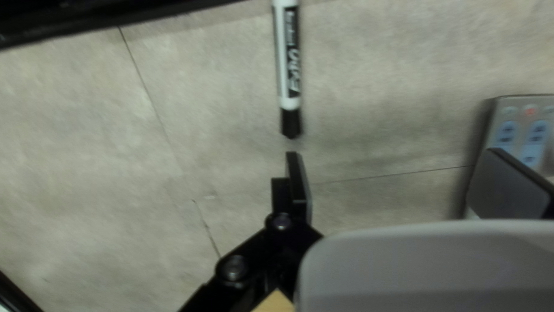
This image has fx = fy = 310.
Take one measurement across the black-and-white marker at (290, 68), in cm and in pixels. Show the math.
True size ≈ 1.8 cm
Endpoints: (276, 69), (299, 68)
Apparent size = √((299 - 276)² + (69 - 68)²) = 23 px
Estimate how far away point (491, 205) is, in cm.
13.9
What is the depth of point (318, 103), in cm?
26.4
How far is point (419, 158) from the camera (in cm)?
28.6
